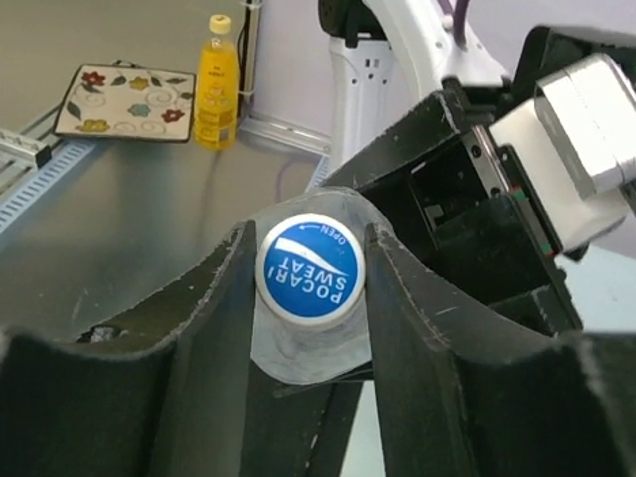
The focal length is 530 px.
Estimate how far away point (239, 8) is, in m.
0.869
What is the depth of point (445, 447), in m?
0.064
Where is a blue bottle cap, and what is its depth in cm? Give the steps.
Position in the image: (311, 256)
Endpoints: (310, 214), (310, 325)
Apparent size = 325 - 214 = 111 px
Physical size ≈ 2.8 cm
Depth = focal length · physical size / apparent size = 530 · 2.8 / 111 = 13.4 cm
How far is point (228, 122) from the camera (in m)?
0.874
